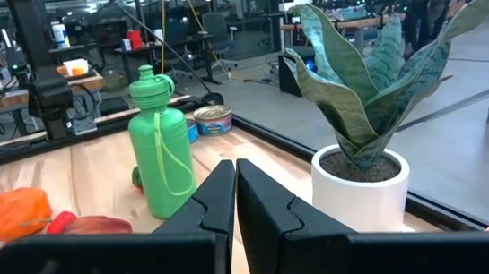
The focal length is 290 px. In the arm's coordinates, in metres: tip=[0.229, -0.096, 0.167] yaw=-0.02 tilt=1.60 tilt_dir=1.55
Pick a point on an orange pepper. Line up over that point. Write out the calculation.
Orange pepper: at (19, 211)
Where the gripper would land: below the image
Error right in the image: about -0.281 m
Error up in the image: about 0.215 m
Image right, in the arm's axes = (cos(yaw), sin(yaw)) = (cos(-0.02), sin(-0.02)) = (1.000, -0.020)
Image up, in the arm's axes = (-sin(yaw), cos(yaw)) = (0.020, 1.000)
Move = error right * image right + error up * image up = -0.281 * (1.000, -0.020) + 0.215 * (0.020, 1.000) = (-0.277, 0.221) m
New position = tip + move = (0.229, -0.096) + (-0.277, 0.221) = (-0.048, 0.125) m
Length of the move = sqrt((-0.277)^2 + 0.221^2) = 0.354 m
Lined up before the move (within 0.02 m)? 0.354 >= 0.02, so no
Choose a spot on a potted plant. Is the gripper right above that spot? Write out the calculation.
Potted plant: at (366, 91)
Where the gripper would land: below the image
Error right in the image: about 0.124 m
Error up in the image: about 0.160 m
Image right, in the arm's axes = (cos(yaw), sin(yaw)) = (cos(-0.02), sin(-0.02)) = (1.000, -0.020)
Image up, in the arm's axes = (-sin(yaw), cos(yaw)) = (0.020, 1.000)
Move = error right * image right + error up * image up = 0.124 * (1.000, -0.020) + 0.160 * (0.020, 1.000) = (0.127, 0.158) m
New position = tip + move = (0.229, -0.096) + (0.127, 0.158) = (0.356, 0.062) m
Length of the move = sqrt(0.127^2 + 0.158^2) = 0.203 m
Lined up (within 0.02 m)? 0.203 >= 0.02, so no
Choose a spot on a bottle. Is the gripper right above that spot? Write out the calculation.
Bottle: at (156, 127)
Where the gripper would land: below the image
Error right in the image: about -0.083 m
Error up in the image: about 0.220 m
Image right, in the arm's axes = (cos(yaw), sin(yaw)) = (cos(-0.02), sin(-0.02)) = (1.000, -0.020)
Image up, in the arm's axes = (-sin(yaw), cos(yaw)) = (0.020, 1.000)
Move = error right * image right + error up * image up = -0.083 * (1.000, -0.020) + 0.220 * (0.020, 1.000) = (-0.079, 0.222) m
New position = tip + move = (0.229, -0.096) + (-0.079, 0.222) = (0.150, 0.126) m
Length of the move = sqrt((-0.079)^2 + 0.222^2) = 0.236 m
Lined up (within 0.02 m)? 0.236 >= 0.02, so no
